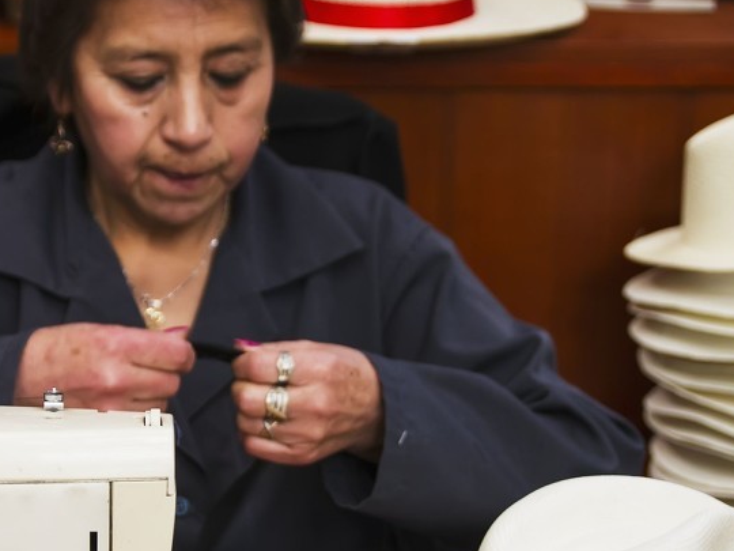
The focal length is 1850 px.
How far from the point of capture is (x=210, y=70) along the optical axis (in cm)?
190

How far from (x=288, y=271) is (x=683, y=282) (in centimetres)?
65

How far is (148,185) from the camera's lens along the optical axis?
1943 millimetres

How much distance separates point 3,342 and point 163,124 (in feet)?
0.95

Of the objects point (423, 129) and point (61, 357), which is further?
point (423, 129)

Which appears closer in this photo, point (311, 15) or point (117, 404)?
point (117, 404)

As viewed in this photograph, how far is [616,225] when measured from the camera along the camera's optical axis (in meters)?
2.68

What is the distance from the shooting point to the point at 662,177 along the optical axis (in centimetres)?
266

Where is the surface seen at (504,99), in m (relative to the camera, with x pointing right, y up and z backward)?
(0.19, 0.24, -2.61)

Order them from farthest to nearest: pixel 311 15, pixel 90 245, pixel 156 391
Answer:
1. pixel 311 15
2. pixel 90 245
3. pixel 156 391

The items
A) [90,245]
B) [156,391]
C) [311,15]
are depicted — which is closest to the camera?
[156,391]

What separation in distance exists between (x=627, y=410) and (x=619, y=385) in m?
0.05

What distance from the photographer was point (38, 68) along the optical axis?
2.01 m

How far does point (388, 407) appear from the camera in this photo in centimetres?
180

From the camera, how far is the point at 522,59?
2.59m

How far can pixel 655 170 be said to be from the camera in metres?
2.65

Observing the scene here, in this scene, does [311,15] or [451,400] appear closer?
[451,400]

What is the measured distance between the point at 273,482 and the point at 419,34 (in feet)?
2.47

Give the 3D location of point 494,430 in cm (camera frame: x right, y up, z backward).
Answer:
(13, -16, -191)

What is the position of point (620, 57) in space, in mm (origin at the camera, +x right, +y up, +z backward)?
(345, 297, -2595)

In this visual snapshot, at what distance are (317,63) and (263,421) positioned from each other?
953 mm

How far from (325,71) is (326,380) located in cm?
90

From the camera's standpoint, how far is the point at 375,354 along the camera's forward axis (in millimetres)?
1987
